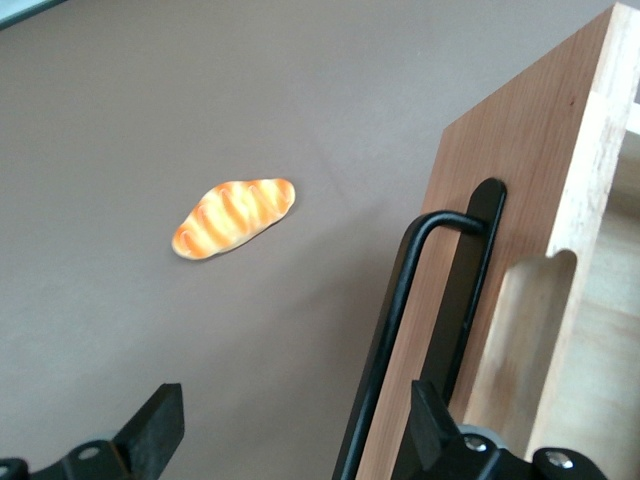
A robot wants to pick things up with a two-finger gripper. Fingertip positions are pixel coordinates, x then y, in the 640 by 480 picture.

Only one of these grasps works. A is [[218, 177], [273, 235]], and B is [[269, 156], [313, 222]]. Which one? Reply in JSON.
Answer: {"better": "A", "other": "slips"}

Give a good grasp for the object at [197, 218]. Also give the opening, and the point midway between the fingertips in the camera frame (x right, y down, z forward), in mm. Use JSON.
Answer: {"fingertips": [[210, 181], [257, 247]], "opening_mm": 84, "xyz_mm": [-93, -32, 406]}

